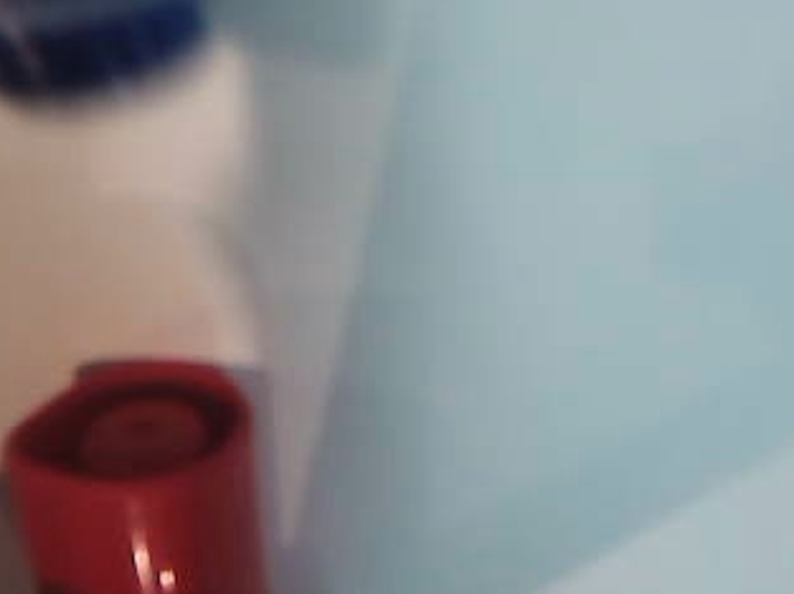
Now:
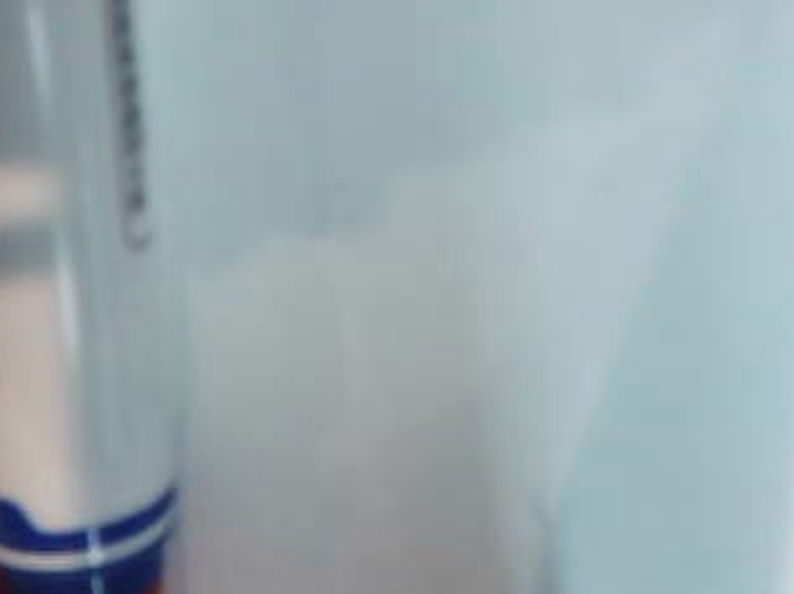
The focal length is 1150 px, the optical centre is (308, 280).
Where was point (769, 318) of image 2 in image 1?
out of view
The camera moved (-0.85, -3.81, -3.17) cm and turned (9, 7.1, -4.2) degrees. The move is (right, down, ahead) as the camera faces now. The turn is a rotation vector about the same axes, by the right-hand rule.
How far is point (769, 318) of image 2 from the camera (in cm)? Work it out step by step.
Same point in image 1: out of view, so can't triangulate
Estimated depth ≈ 9.1 cm
